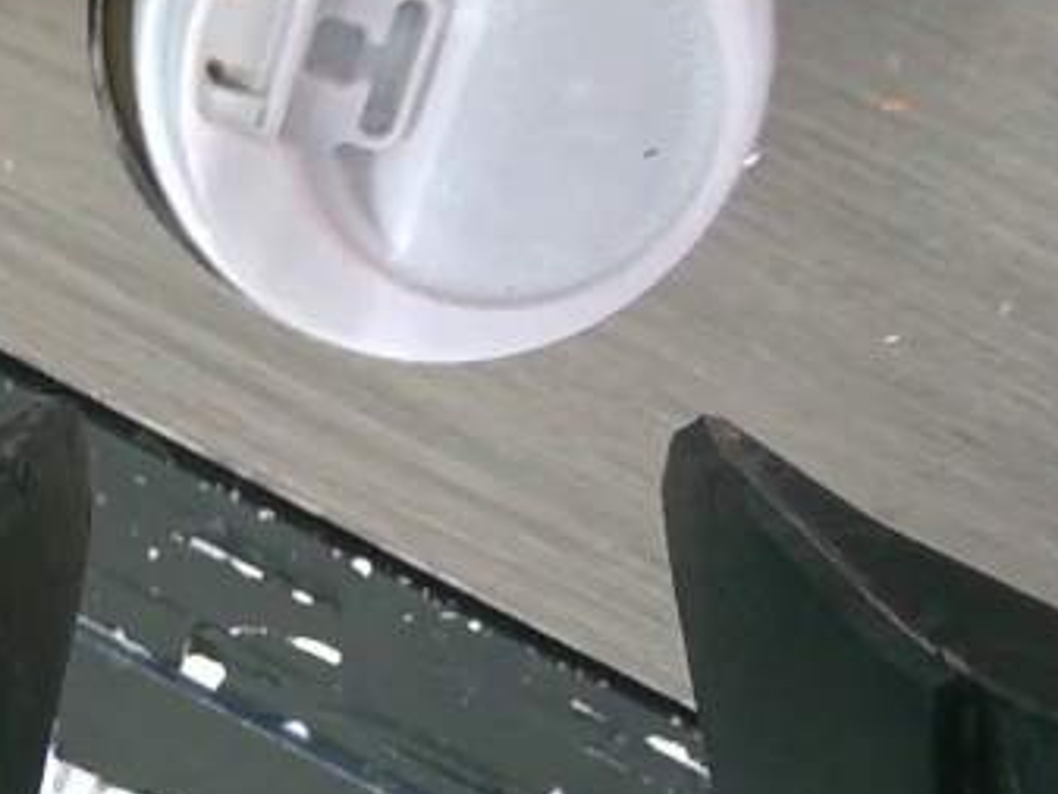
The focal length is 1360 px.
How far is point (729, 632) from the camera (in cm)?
12.1
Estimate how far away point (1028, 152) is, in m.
0.269
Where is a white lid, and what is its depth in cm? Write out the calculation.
Location: (450, 10)
Edge pixels: (136, 43), (773, 43)
Size in pixels = 773 - 136 = 637 px
Real size ≈ 8.6 cm
Distance from the camera = focal length · real size / size in pixels = 1360 · 8.6 / 637 = 18.4 cm
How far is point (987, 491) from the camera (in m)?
0.297
